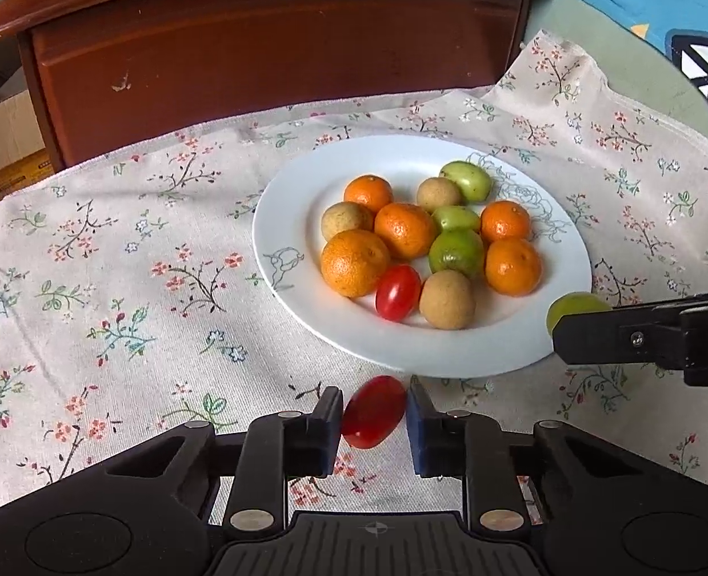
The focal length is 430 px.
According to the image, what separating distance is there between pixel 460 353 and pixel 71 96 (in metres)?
0.31

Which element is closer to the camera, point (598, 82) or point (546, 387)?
point (546, 387)

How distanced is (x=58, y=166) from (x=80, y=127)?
4.1 centimetres

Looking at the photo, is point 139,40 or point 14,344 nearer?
point 14,344

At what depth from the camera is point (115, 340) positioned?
0.20 metres

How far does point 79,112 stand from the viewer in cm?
24.9

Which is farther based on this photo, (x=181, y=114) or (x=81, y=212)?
(x=181, y=114)

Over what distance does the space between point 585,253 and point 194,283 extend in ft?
0.77

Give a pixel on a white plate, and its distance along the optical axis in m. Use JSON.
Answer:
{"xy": [292, 219], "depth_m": 0.245}

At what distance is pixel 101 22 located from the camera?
209 mm

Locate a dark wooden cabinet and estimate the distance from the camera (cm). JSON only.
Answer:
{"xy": [262, 41], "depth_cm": 27.9}

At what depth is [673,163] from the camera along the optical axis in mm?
271

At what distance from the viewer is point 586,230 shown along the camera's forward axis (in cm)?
27.4

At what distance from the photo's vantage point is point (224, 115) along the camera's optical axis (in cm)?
31.3

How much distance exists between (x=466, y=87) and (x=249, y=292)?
31.6cm

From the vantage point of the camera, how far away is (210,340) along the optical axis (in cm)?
19.7

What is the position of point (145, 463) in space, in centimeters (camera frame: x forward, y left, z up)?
(8.2, 4.7, -3.9)

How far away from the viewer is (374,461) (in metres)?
0.17

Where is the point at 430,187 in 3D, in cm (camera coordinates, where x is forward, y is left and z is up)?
(25.1, -4.6, 6.1)
